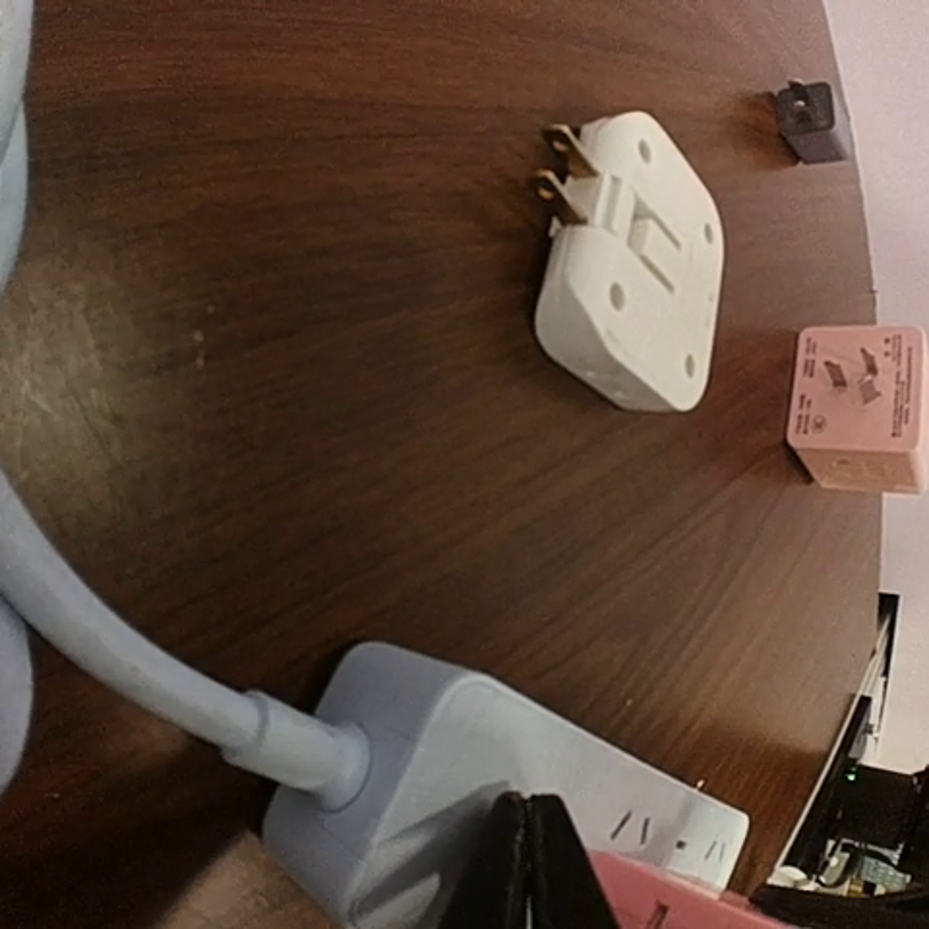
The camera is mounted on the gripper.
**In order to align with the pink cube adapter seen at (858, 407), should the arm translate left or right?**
right

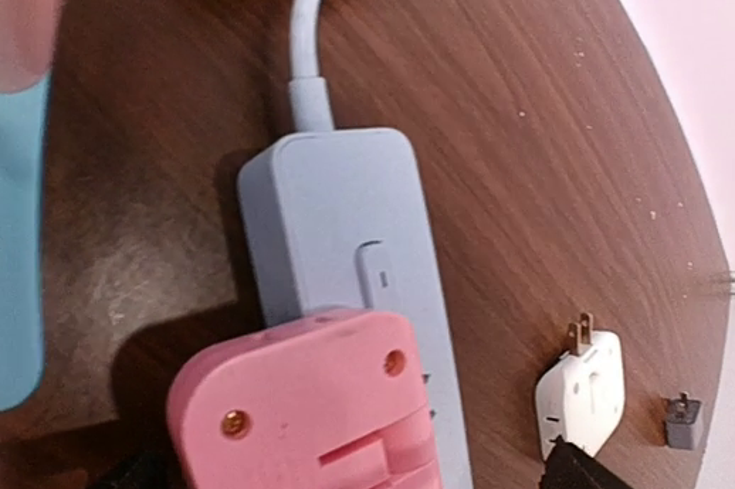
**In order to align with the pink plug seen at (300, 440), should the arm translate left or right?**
left

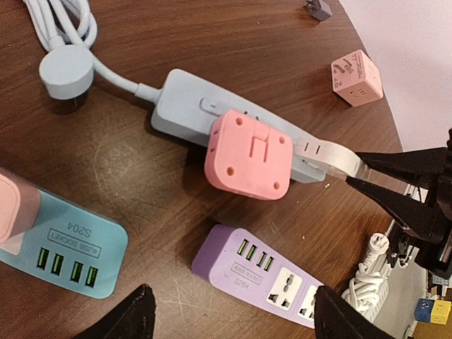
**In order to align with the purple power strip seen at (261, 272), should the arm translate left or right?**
right

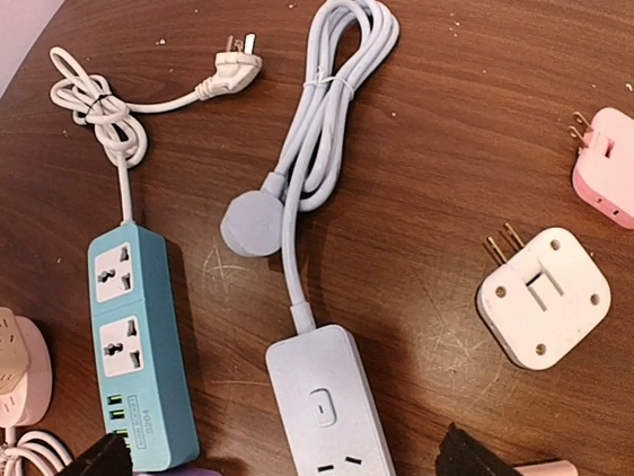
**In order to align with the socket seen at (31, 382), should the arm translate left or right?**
left

